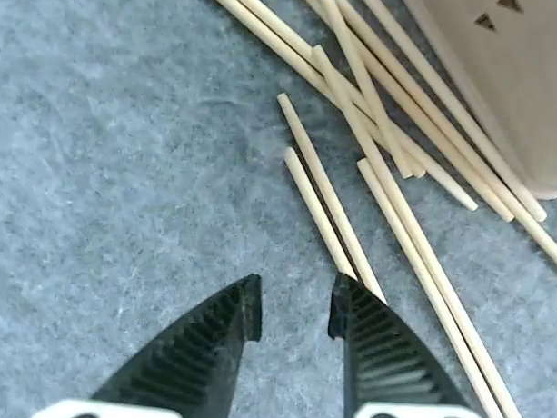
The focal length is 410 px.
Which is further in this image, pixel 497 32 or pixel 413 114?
pixel 413 114

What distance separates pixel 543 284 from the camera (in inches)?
7.54

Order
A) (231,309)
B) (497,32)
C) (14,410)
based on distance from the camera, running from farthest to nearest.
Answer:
(14,410)
(497,32)
(231,309)

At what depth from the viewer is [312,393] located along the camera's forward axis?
186 millimetres

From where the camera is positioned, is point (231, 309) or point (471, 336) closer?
point (231, 309)

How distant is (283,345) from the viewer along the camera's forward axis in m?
0.184

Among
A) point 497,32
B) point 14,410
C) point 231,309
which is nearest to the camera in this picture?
point 231,309

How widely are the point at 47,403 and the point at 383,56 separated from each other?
211mm

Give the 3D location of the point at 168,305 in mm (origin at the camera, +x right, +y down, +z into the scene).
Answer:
(-48, 42, 181)

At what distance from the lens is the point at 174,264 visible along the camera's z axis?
0.593 ft

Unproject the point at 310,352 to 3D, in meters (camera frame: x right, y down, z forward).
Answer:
(0.014, 0.065, 0.185)

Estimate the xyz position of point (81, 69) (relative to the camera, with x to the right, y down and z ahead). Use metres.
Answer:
(-0.084, -0.060, 0.178)

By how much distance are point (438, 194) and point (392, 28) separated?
3.06 inches

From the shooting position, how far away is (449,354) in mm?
189

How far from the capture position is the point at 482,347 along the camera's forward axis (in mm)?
186

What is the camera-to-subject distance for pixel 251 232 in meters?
0.183

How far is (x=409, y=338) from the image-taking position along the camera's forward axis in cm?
9.8

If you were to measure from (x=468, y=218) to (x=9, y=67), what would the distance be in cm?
21.3

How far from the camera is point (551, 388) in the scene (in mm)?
192

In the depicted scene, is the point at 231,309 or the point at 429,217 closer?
the point at 231,309

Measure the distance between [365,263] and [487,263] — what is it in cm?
5.9

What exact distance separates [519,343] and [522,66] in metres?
0.125

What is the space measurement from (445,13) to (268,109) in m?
0.085
